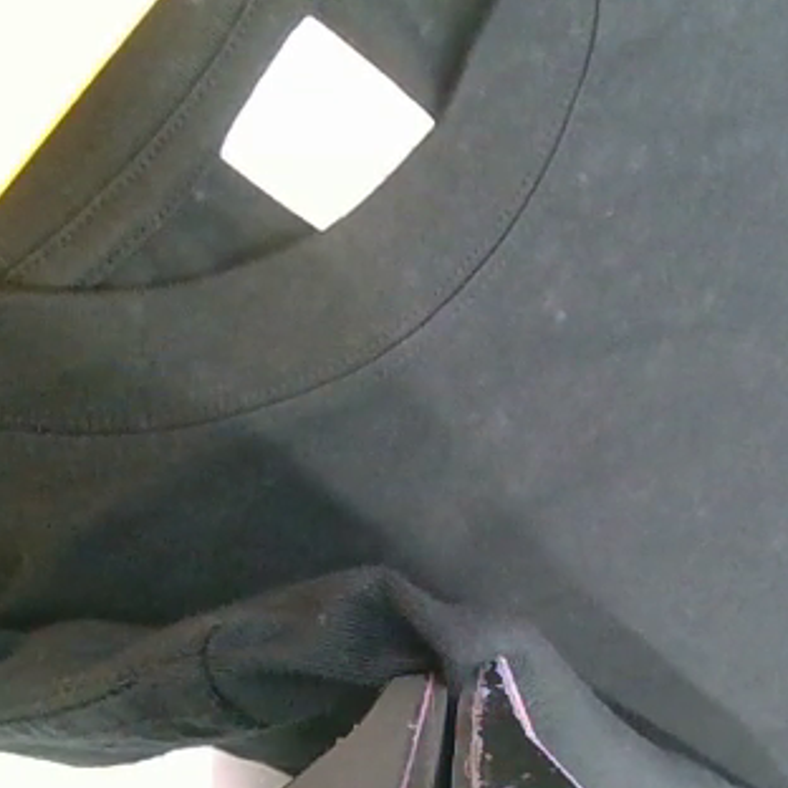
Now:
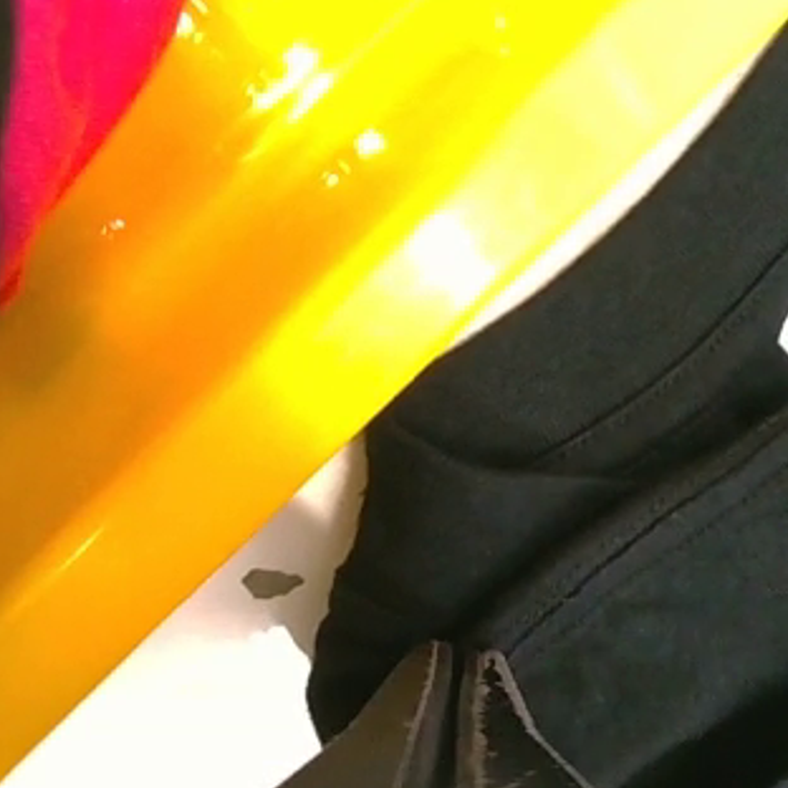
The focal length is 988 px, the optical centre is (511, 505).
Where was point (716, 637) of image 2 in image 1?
[314, 565]
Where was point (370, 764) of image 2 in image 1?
on the gripper
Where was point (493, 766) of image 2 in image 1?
on the gripper
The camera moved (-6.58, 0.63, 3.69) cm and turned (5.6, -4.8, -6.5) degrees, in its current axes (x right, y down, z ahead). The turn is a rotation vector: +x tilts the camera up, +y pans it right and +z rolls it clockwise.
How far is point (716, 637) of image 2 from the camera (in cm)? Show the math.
In image 1: (314, 565)
Lens distortion: small
Corrected for the turn = (314, 565) rotated by (-5.6, 4.8, 6.5) degrees = (386, 643)
Parallax in x = 386 - 716 = -330 px
Pixels from centre = 386 - 511 = -125 px
Depth = (focal length * move right - pixels from centre * move ahead) / parallax = (988 * (-6.58) - (-125) * 3.69) / (-330) = (-6501.04 - (-461.25)) / (-330) = -6039.79 / (-330) = 18.3 cm
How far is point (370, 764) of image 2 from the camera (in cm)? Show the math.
In image 1: it moves with the camera, so can't triangulate
Estimated depth ≈ 9.7 cm
